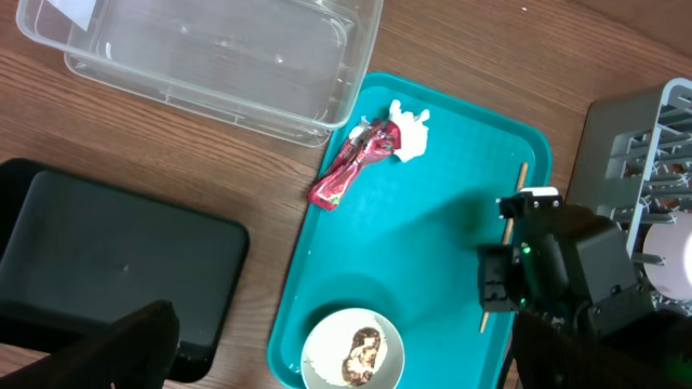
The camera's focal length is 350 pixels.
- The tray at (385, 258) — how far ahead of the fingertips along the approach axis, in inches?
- 12.0 in ahead.
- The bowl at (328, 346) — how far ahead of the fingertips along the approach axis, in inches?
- 9.1 in ahead.
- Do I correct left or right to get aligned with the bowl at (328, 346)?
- Left!
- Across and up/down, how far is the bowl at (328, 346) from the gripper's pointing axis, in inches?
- The in-plane displacement from the gripper axis to the bowl at (328, 346) amounts to 0.9 in left and 11.0 in down.
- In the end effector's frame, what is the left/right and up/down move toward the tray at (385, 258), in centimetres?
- It's 5.1 cm right and 20.3 cm down in the gripper's frame.
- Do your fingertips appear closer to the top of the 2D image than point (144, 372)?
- Yes.
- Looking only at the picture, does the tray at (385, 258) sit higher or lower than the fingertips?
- The tray at (385, 258) is higher in the picture.
